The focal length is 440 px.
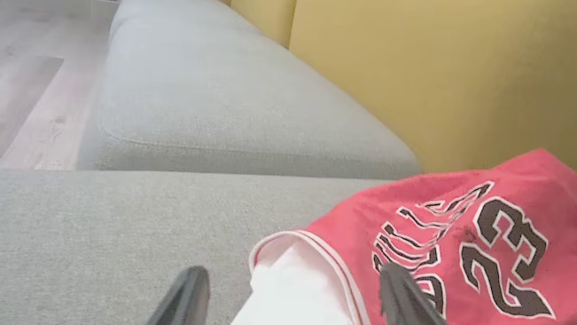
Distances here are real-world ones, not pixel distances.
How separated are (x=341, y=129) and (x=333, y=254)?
1.735 feet

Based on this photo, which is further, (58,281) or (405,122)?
(405,122)

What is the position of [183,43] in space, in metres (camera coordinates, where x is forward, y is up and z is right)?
(1.060, 0.278, -0.249)

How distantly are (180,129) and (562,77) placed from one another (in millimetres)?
569

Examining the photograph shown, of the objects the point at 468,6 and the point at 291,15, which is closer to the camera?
the point at 468,6

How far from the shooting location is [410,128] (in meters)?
0.823

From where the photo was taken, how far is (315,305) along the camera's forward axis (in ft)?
0.678

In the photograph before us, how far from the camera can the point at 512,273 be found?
0.314 metres

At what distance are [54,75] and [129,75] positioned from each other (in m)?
1.188

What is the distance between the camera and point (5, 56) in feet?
6.163

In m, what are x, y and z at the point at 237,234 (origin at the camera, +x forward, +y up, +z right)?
(0.340, -0.058, -0.041)

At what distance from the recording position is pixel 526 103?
0.663 m

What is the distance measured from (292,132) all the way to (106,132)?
0.269 m

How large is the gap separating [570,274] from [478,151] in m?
0.386

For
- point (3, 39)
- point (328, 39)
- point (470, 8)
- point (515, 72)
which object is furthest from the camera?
point (3, 39)

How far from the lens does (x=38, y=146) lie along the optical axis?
1216mm

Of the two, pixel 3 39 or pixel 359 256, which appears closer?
pixel 359 256

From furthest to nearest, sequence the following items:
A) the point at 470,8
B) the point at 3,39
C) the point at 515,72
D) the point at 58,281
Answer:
the point at 3,39 > the point at 470,8 > the point at 515,72 > the point at 58,281

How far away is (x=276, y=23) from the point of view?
1.628 meters

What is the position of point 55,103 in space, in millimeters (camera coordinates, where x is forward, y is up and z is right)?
(1512, 202, -802)

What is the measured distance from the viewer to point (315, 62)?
1.269m

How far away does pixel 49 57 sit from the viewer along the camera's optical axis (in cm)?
198.5

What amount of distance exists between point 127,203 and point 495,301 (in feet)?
0.969
